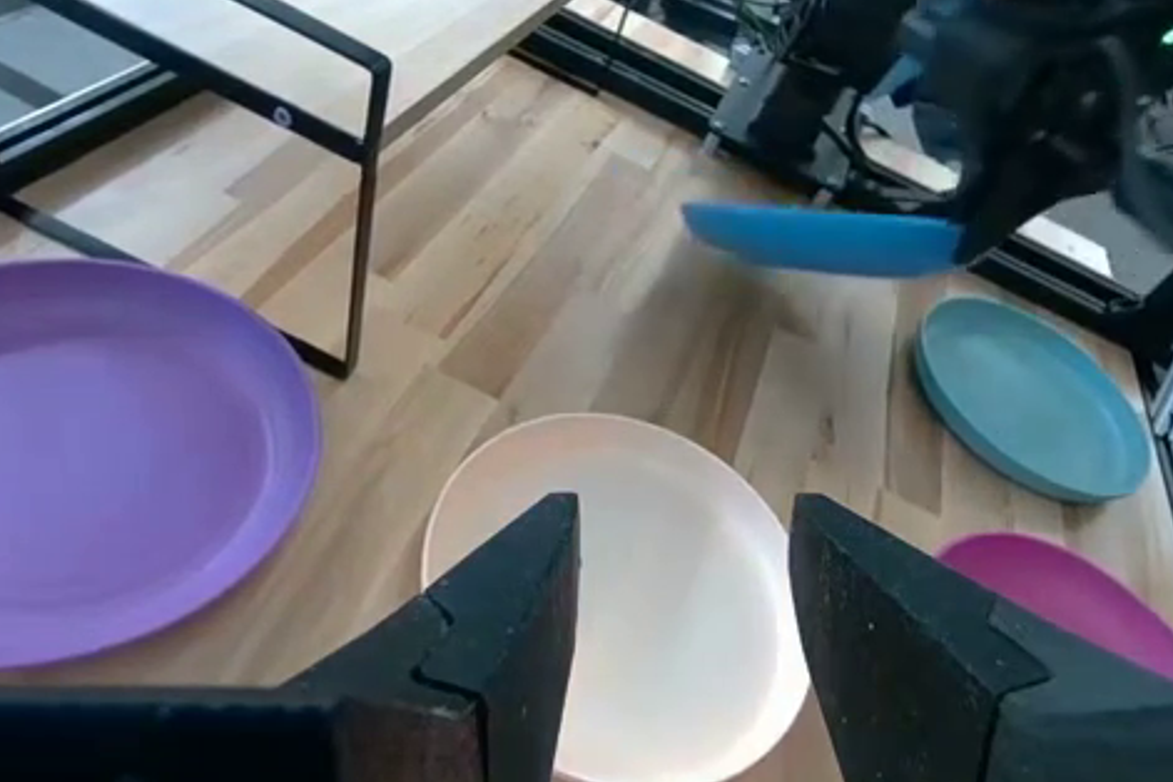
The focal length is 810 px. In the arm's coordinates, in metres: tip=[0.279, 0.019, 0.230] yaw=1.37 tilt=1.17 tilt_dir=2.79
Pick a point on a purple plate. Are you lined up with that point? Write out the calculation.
Purple plate: at (46, 456)
Spot straight below the gripper: below the picture
Error right in the picture ~ -0.187 m
Error up in the picture ~ 0.154 m
Picture right, in the arm's axes = (cos(yaw), sin(yaw)) = (cos(1.37), sin(1.37)) = (0.199, 0.980)
Picture up, in the arm's axes = (-sin(yaw), cos(yaw)) = (-0.980, 0.199)
Move = error right * picture right + error up * picture up = -0.187 * (0.199, 0.980) + 0.154 * (-0.980, 0.199) = (-0.188, -0.153) m
New position = tip + move = (0.279, 0.019) + (-0.188, -0.153) = (0.091, -0.134) m
Distance to move = sqrt((-0.188)**2 + (-0.153)**2) = 0.242 m
Lined up (within 0.02 m)? 0.242 >= 0.02, so no
